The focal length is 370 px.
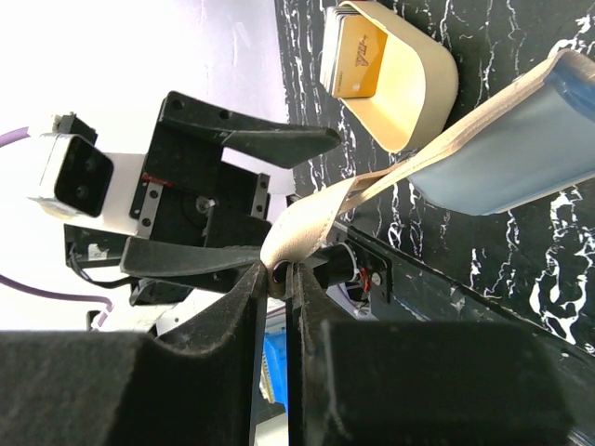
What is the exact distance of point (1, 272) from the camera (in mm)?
678

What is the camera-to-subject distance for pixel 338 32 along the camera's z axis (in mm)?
381

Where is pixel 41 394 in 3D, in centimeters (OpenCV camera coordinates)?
(-2.1, 1.4, 2.9)

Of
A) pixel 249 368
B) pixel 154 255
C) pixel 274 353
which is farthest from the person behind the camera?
pixel 274 353

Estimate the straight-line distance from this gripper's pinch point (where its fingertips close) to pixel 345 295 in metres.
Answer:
0.531

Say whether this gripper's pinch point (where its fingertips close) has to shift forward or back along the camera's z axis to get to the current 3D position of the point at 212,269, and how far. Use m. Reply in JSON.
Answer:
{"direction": "forward", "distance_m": 0.072}

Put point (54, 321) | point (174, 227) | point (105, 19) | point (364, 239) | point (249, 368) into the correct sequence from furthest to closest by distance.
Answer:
point (54, 321)
point (105, 19)
point (364, 239)
point (174, 227)
point (249, 368)

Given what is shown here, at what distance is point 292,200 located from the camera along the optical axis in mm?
848

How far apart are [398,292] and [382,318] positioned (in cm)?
7.5

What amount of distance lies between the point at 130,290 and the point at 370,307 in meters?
0.354

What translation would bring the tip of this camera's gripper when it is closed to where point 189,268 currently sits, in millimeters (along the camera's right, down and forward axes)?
(-58, 9, 72)

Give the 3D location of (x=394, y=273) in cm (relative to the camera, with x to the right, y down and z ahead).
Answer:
(13.1, 6.4, 49.8)

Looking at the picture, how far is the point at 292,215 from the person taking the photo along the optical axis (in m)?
0.139

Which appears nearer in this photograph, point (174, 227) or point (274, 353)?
point (174, 227)

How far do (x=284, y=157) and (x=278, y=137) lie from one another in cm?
2.7

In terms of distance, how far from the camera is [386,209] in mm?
480

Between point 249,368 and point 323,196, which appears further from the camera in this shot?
point 323,196

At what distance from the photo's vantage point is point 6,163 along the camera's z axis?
0.635 meters

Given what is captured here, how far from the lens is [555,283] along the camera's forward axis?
0.277m

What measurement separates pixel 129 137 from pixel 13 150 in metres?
0.190

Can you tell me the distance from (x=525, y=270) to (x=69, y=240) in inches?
14.17

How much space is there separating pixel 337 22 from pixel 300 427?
1.313 ft

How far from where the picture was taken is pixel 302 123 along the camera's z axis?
0.688 metres

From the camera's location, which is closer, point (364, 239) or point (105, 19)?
point (364, 239)

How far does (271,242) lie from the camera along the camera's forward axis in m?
0.142

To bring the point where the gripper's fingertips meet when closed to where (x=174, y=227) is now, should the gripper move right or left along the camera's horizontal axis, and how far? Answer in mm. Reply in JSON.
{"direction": "left", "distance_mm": 77}

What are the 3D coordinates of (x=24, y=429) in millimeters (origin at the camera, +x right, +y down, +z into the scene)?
(-21, 16, 28)
